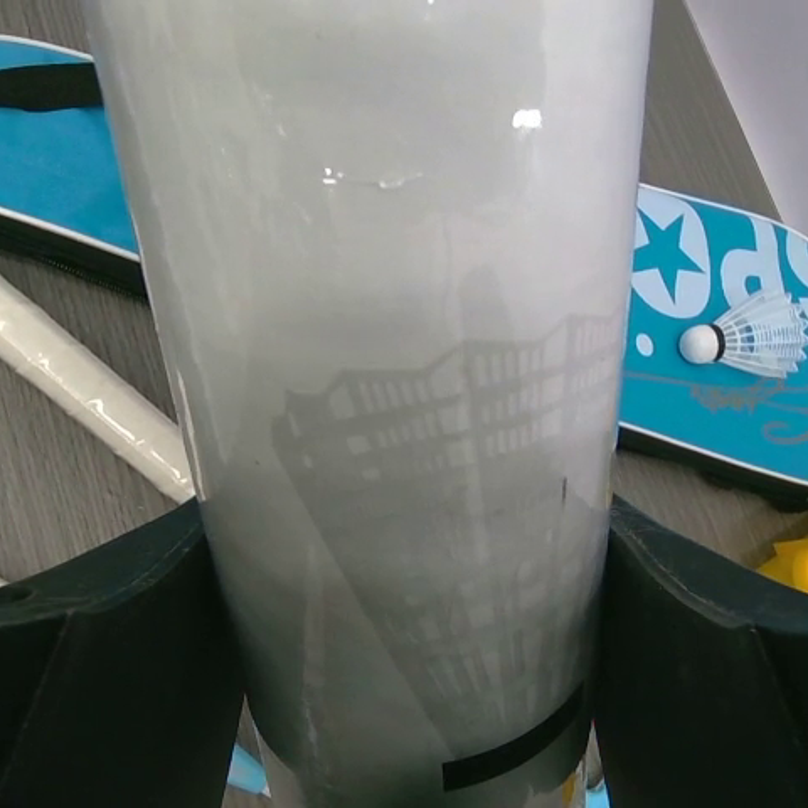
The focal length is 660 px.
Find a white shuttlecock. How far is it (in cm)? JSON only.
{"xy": [758, 337], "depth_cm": 44.3}
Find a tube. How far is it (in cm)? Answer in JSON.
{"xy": [384, 189], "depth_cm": 6.0}
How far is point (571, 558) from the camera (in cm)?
9.0
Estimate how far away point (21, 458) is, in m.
0.275
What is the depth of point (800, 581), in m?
0.389
